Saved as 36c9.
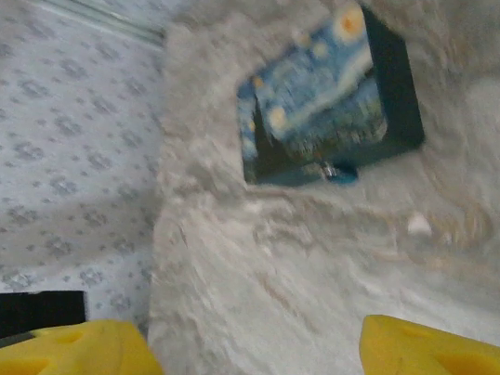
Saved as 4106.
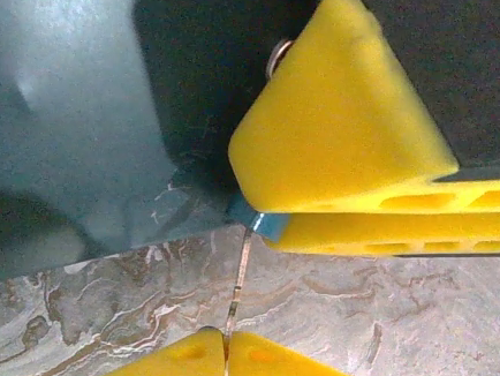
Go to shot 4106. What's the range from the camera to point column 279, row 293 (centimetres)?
Around 20.4 cm
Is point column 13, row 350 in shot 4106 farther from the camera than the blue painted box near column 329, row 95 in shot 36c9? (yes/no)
No
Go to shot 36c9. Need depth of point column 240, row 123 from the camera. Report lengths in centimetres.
Around 42.5 cm
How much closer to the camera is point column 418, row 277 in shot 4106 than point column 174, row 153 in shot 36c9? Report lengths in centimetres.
40.9 cm
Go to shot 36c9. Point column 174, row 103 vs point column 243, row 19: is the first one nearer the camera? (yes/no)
No
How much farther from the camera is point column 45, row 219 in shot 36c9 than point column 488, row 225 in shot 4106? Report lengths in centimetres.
56.6 cm
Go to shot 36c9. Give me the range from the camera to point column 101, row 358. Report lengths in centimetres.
Around 8.0 cm
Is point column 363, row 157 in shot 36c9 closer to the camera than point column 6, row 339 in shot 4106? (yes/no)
No
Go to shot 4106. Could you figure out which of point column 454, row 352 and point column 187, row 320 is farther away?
Point column 454, row 352
